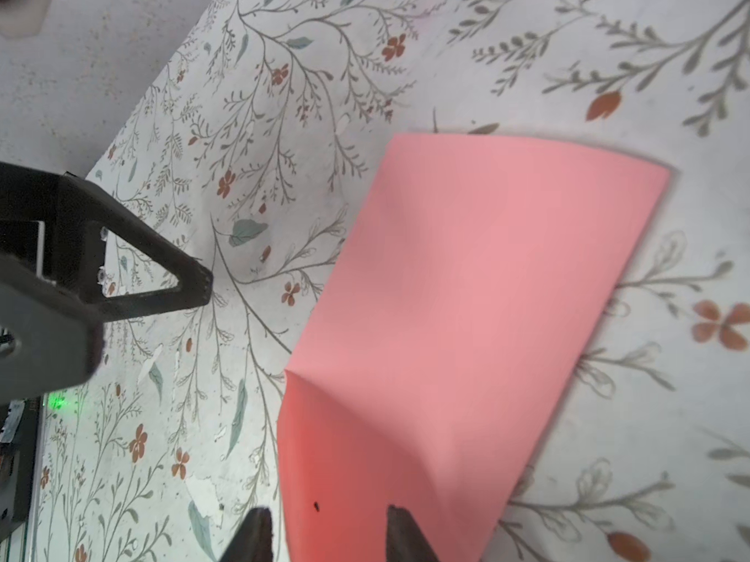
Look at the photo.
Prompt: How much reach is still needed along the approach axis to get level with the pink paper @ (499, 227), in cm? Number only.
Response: 6.7

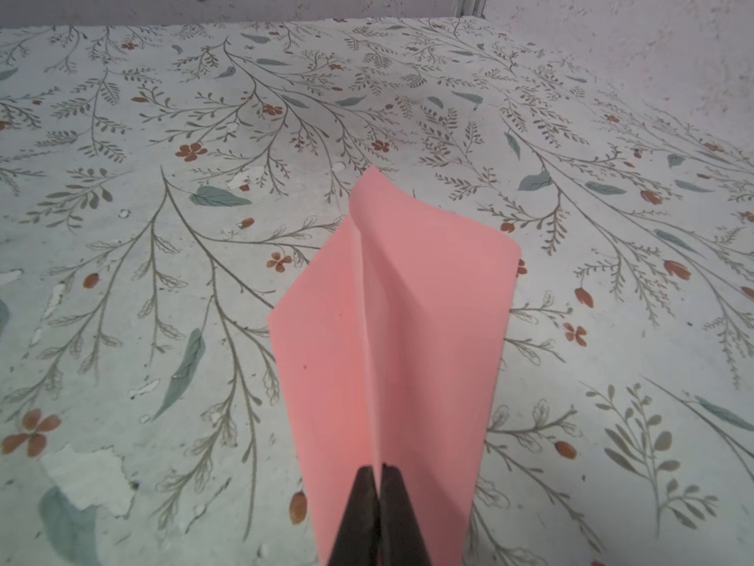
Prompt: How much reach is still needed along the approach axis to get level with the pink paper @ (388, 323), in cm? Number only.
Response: 6.9

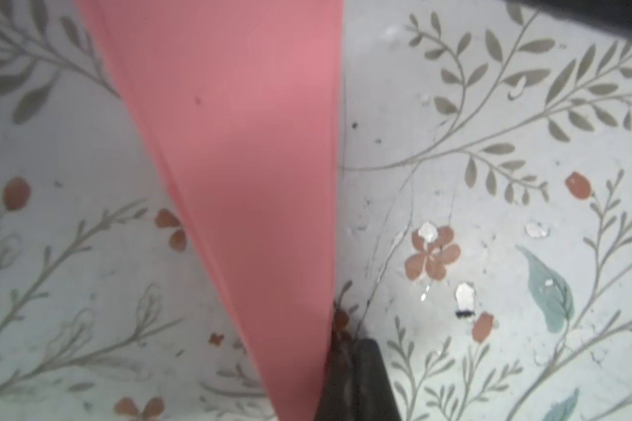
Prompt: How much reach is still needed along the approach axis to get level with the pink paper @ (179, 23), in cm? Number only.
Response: 2.3

